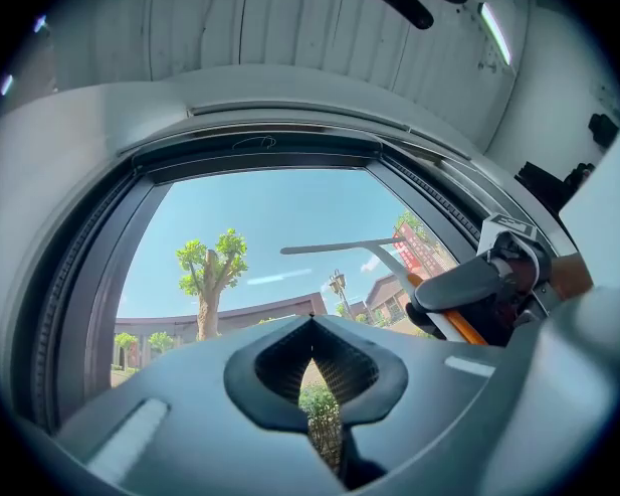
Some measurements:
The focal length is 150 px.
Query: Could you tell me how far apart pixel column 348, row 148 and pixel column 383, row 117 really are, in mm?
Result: 1025 mm
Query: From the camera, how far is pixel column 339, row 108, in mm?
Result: 811 mm
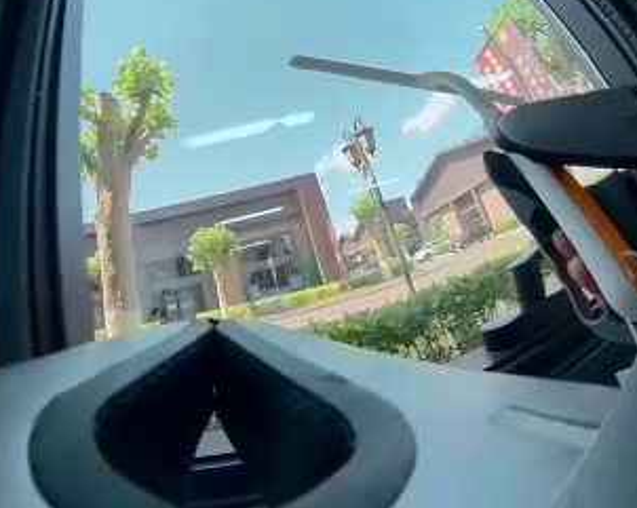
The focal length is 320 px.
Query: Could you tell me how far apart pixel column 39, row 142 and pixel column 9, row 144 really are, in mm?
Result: 25 mm
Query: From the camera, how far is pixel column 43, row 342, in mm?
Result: 165 mm
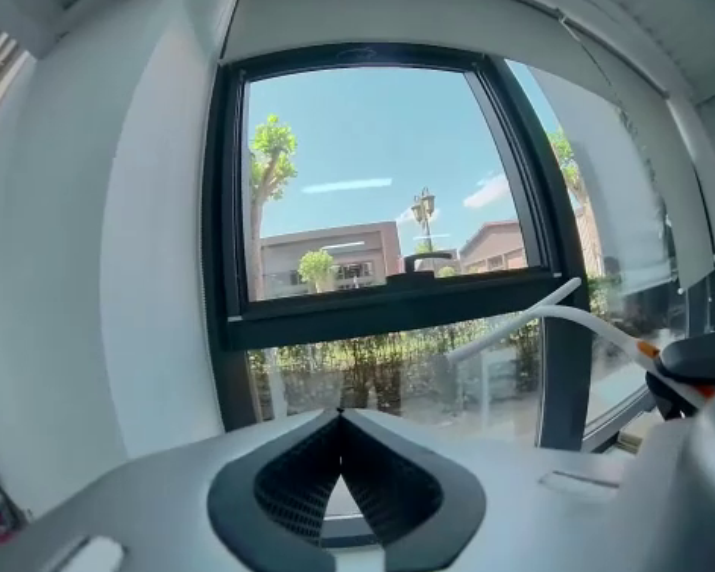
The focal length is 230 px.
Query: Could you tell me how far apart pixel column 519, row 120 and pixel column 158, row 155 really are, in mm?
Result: 878 mm
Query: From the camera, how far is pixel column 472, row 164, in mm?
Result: 572 mm
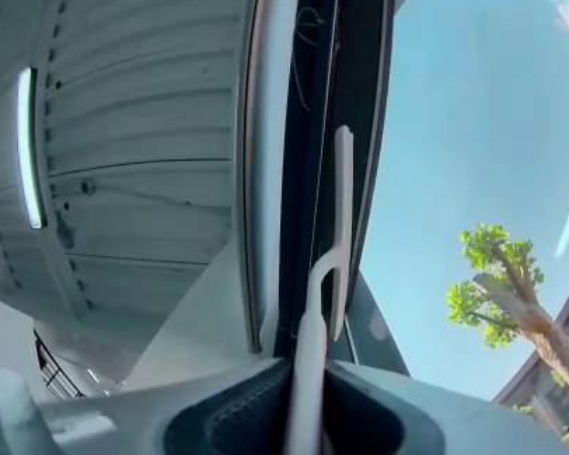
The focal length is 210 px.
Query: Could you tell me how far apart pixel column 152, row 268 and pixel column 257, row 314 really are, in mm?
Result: 1544 mm
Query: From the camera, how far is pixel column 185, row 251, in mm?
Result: 1402 mm
